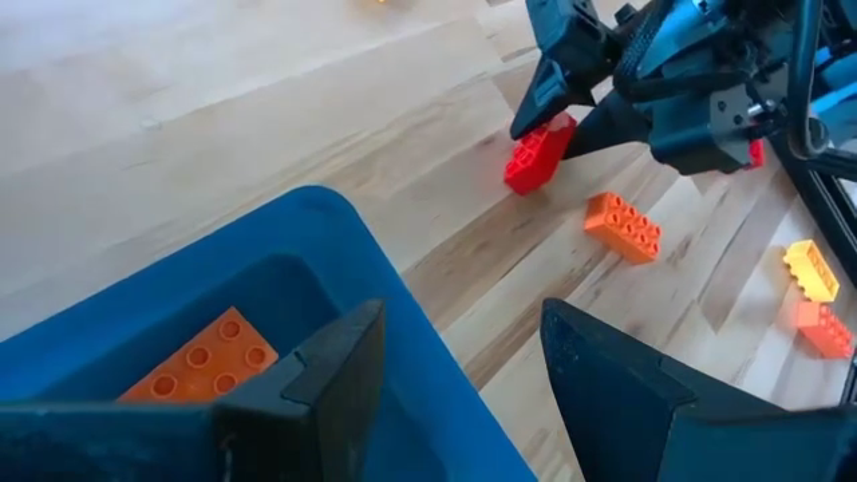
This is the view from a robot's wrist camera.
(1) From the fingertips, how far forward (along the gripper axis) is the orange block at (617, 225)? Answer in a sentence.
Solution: The forward offset of the orange block at (617, 225) from the gripper's fingertips along the gripper's axis is 8.8 in.
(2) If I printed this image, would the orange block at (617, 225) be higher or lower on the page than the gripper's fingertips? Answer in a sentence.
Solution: The orange block at (617, 225) is higher in the image.
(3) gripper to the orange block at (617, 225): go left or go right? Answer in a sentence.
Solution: The lateral correction needed for the orange block at (617, 225) is to the right.
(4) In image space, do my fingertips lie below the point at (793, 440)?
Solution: No.
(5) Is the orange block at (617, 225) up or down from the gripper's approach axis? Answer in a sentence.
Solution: In the end effector's frame, the vertical direction toward the orange block at (617, 225) is down.
